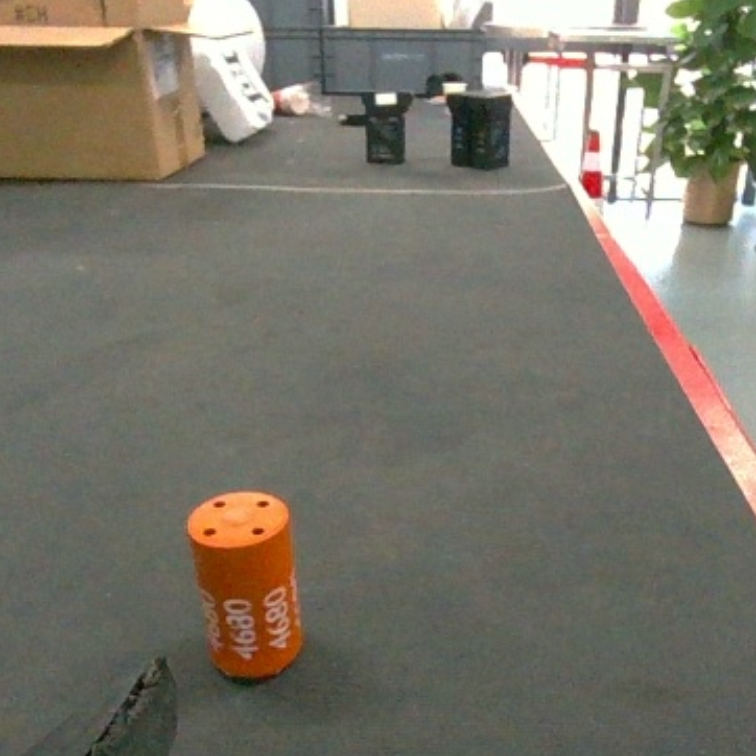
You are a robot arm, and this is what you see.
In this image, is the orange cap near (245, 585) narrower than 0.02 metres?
no

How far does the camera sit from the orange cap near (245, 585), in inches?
About 14.2 inches from the camera.

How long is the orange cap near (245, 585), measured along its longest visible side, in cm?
About 8.8 centimetres, I think.

